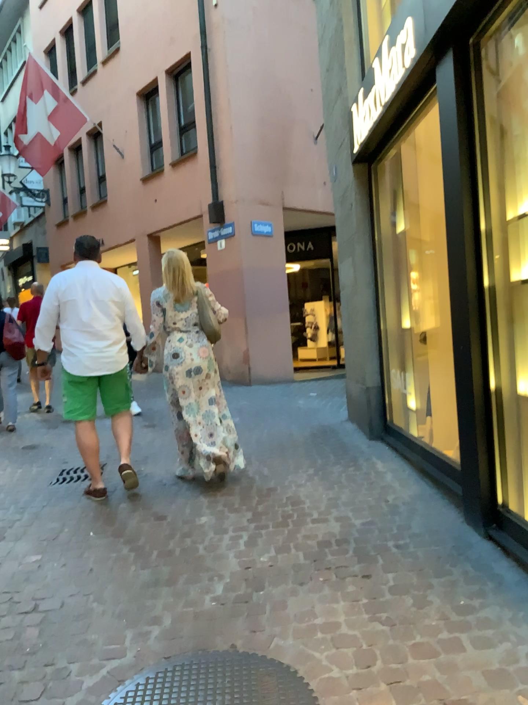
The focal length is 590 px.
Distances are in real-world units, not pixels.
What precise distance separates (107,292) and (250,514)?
68.0 inches

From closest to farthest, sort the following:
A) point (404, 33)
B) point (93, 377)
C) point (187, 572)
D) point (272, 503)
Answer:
point (187, 572)
point (404, 33)
point (272, 503)
point (93, 377)

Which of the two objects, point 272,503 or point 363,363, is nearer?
point 272,503

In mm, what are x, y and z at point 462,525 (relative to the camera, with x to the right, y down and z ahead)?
(1047, 951, 3084)

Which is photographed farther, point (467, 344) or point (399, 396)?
point (399, 396)

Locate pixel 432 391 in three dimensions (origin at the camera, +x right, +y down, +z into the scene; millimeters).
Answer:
(1057, 289, 3672)

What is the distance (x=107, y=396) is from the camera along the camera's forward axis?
405 cm

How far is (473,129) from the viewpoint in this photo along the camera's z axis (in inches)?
114

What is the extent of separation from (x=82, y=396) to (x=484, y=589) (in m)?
2.69

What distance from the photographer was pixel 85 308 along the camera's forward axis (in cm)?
386

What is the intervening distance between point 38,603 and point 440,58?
10.6 feet

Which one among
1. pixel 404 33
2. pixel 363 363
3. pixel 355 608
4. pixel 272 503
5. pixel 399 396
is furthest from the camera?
pixel 363 363

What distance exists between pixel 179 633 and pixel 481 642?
1.14 meters

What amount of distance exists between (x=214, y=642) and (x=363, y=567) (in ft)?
2.66

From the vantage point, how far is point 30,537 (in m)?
3.44

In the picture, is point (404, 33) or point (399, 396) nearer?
point (404, 33)

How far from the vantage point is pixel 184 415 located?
4.12 metres

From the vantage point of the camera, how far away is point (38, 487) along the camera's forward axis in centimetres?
434

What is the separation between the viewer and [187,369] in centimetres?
413

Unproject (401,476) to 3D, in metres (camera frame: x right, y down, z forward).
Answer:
(0.95, 0.90, 4.04)

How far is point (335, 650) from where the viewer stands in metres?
2.14

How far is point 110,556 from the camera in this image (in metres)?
3.09

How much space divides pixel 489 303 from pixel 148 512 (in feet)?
7.75
